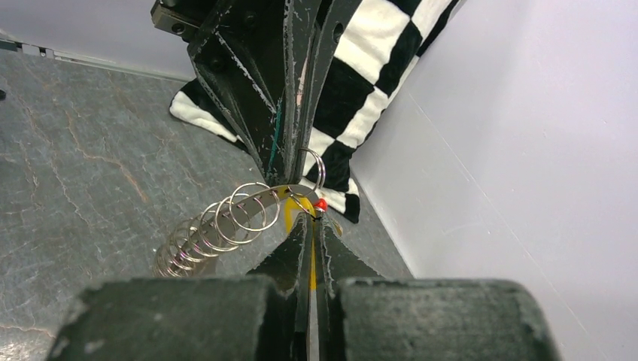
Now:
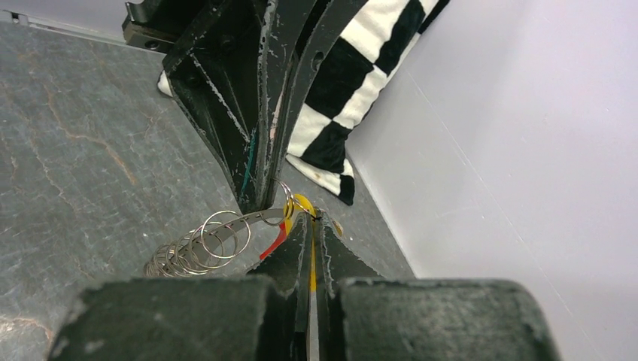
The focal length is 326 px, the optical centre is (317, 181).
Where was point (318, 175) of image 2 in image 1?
[323, 194]
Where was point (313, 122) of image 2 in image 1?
[317, 142]
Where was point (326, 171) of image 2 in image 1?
[331, 189]
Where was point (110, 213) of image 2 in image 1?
[122, 229]
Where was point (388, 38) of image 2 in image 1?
[387, 61]
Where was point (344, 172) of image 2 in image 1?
[349, 191]
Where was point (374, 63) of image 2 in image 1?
[374, 84]
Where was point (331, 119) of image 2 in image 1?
[334, 139]
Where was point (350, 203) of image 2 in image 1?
[355, 221]
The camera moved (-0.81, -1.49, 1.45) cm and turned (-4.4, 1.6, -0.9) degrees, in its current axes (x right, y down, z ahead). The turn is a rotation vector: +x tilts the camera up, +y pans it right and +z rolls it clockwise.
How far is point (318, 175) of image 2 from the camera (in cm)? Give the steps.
Match in image 1: (323, 194)
Lens distortion: small
Without the rotation = (323, 194) rotated by (4.4, -1.6, 0.9) degrees = (314, 169)
Disparity in y = 169 - 175 = -6 px, too small to triangulate
Depth ≈ 71.7 cm
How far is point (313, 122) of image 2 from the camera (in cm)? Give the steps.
Match in image 1: (317, 142)
Lens distortion: small
Without the rotation = (317, 142) rotated by (4.4, -1.6, 0.9) degrees = (309, 116)
Disparity in y = 116 - 122 = -6 px, too small to triangulate
Depth ≈ 63.3 cm
